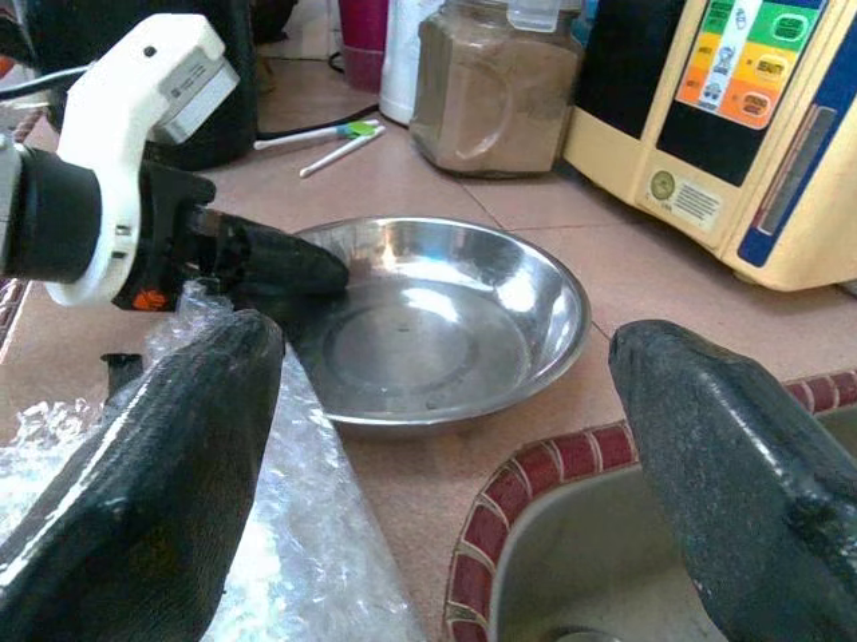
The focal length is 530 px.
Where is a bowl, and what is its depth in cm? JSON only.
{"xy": [459, 320], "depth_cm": 28.4}
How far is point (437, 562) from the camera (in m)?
0.175
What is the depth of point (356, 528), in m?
0.145
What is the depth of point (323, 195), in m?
0.396
